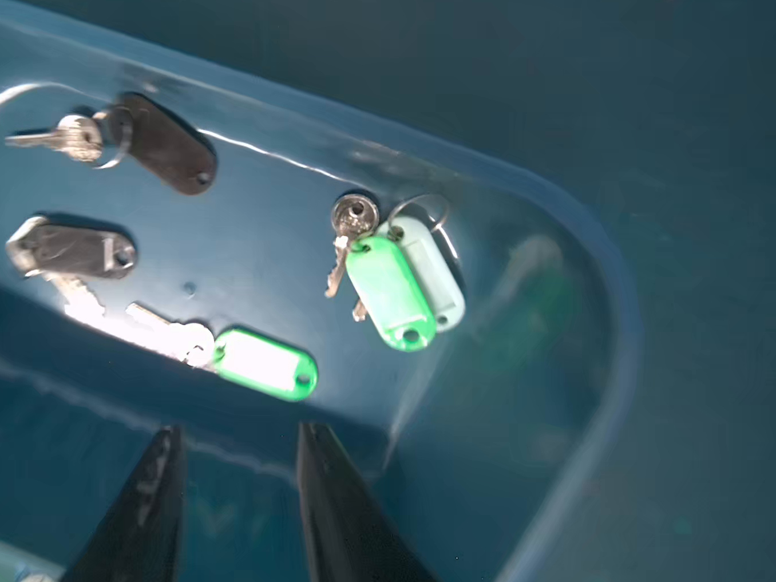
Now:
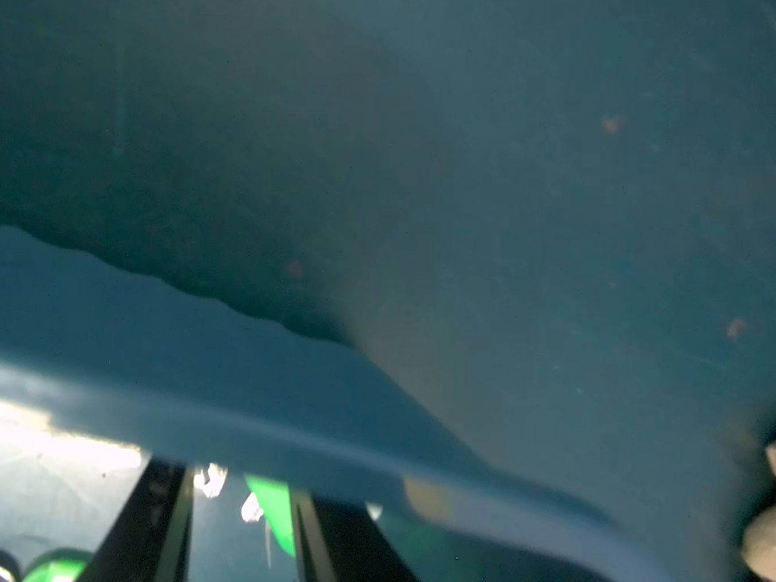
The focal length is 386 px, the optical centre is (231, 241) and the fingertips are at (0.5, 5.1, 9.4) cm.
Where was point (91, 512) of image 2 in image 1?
[255, 303]
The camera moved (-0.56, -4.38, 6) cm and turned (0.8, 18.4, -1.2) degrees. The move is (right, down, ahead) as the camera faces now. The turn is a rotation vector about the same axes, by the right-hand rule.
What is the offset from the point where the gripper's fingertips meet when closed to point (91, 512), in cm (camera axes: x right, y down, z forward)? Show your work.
Same point in image 1: (255, 303)
Lens distortion: small
Without the rotation = (255, 303) rotated by (-0.8, -18.4, 1.2) degrees = (127, 310)
Shift in y = 310 - 512 = -202 px
Pixels from centre = 310 - 241 = 69 px
Depth = (focal length * move down - pixels from centre * move ahead) / shift = (386 * (-4.38) - 69 * 6) / (-202) = (-1690.68 - 414) / (-202) = -2104.68 / (-202) = 10.4 cm
Right of the camera: about -3.8 cm
Down from the camera: about 6.8 cm
From the fingertips = (right, down, depth) - fingertips = (-3.8, 6.8, 10.4) - (0.5, 5.1, 9.4) = (-4.3, 1.7, 1.0) cm
Between the fingers? no
